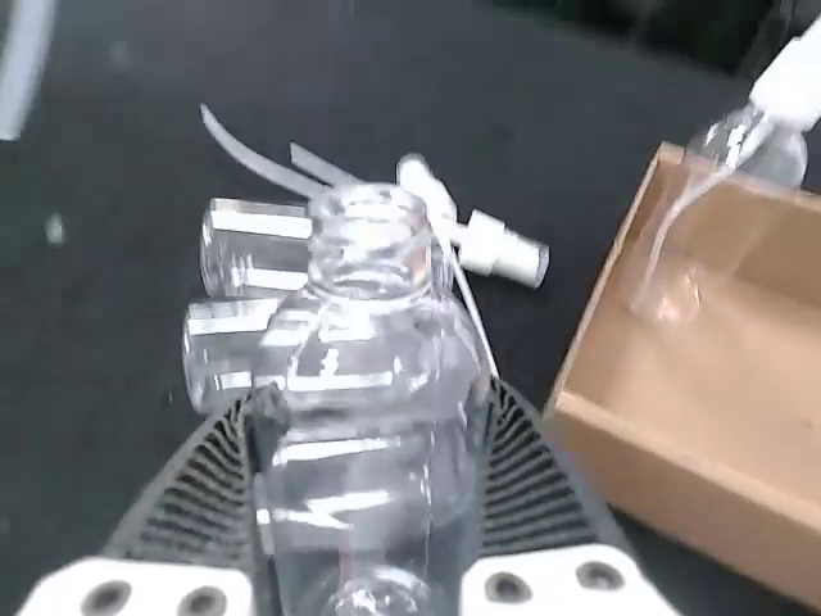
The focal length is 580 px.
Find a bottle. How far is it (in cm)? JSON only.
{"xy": [375, 362], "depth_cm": 10.3}
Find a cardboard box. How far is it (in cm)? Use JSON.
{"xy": [690, 420], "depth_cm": 24.2}
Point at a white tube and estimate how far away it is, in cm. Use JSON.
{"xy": [27, 45], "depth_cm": 39.4}
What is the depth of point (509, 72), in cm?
37.0
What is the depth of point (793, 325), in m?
0.269
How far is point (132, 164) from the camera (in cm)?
32.5
